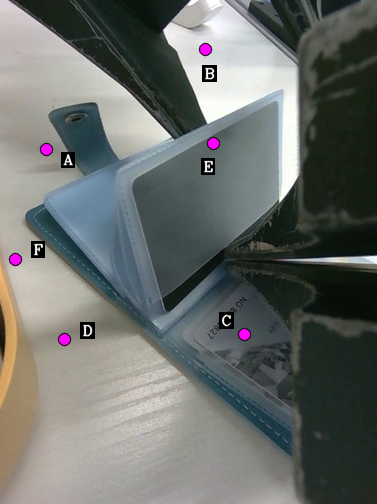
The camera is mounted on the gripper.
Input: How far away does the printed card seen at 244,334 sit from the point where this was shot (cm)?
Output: 12.4 centimetres.
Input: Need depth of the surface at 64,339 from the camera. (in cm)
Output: 12.0 centimetres.
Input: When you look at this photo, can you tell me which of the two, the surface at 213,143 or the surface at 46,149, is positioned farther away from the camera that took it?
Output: The surface at 46,149.
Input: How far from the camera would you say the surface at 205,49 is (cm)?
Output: 31.6 centimetres.
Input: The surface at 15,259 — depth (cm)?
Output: 13.7 centimetres.
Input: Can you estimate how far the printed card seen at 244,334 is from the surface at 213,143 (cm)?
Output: 6.8 centimetres.
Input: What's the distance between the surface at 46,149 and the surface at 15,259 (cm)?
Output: 7.5 centimetres.
